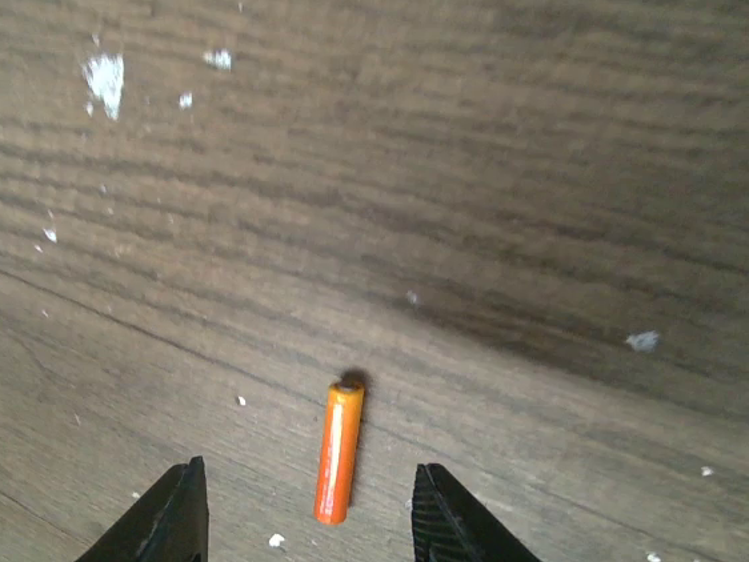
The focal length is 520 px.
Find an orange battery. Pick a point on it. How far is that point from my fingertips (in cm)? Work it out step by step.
Where the fingertips would meet: at (328, 496), depth ≈ 9.5 cm
Orange battery: at (339, 449), depth ≈ 15.2 cm
Ahead = object depth - fingertip depth = 15.2 - 9.5 = 5.7 cm
Right of the fingertips ≈ 0.4 cm
Down from the fingertips ≈ 0.7 cm
Distance = √(ahead² + right² + down²) = √(5.7² + 0.4² + 0.7²) = 5.8 cm
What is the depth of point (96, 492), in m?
0.202
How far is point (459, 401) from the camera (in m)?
0.145
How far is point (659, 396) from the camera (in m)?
0.127
